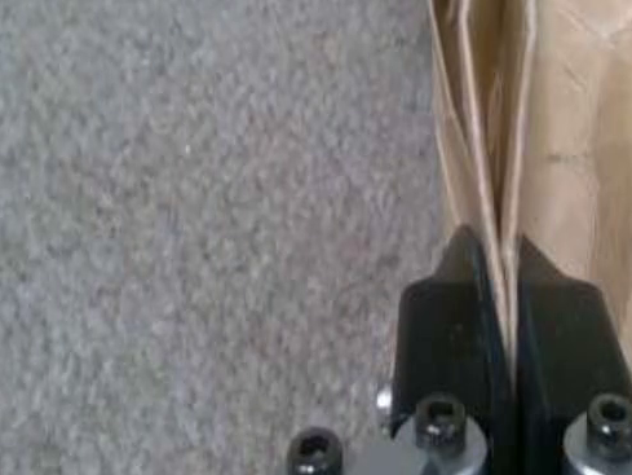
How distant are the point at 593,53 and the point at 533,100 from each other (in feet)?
0.07

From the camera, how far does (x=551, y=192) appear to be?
0.470 feet

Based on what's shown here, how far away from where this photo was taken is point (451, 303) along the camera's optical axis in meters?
0.11

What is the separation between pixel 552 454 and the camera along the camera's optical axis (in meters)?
0.09

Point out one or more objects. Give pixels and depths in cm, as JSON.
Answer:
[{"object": "brown paper bag", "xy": [588, 43], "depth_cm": 14.7}]

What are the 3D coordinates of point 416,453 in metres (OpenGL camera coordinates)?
(0.014, -0.022, -0.083)

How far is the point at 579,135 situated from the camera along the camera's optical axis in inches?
5.77

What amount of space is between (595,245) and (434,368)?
0.07 m

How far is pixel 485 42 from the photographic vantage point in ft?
0.47

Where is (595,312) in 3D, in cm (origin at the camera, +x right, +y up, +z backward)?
(4.9, -1.0, -10.5)

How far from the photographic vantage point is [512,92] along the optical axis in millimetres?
140

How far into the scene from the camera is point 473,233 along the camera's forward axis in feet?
0.42

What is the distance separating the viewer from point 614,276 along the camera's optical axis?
143mm
